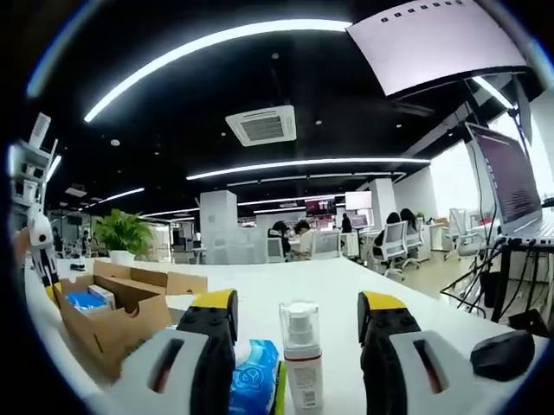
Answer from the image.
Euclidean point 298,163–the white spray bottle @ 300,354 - 4.19 m
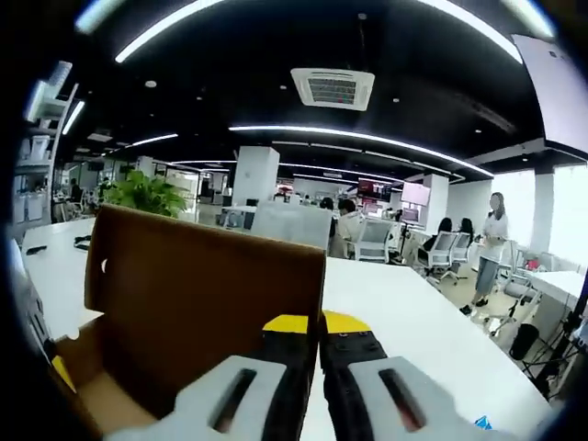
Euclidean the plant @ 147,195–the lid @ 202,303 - 0.62 m
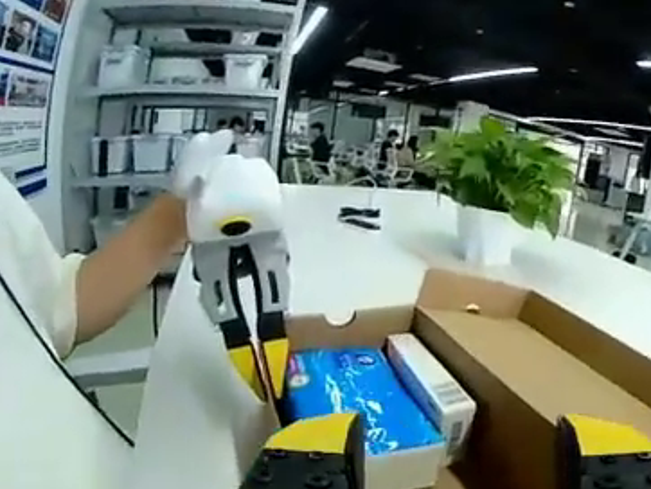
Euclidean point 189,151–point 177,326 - 0.29 m
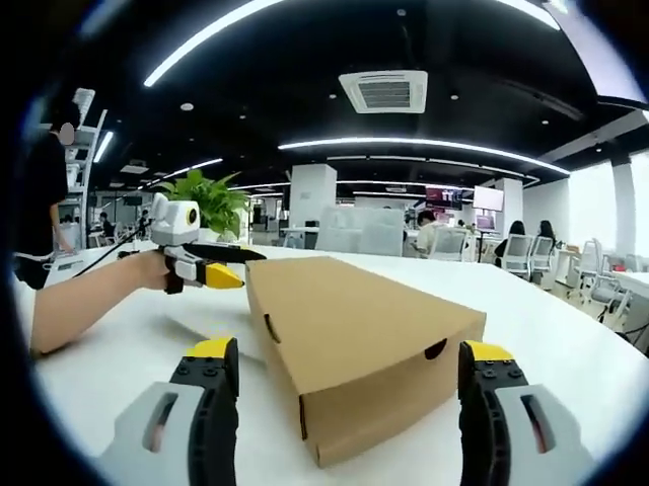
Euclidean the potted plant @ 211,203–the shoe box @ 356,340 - 0.68 m
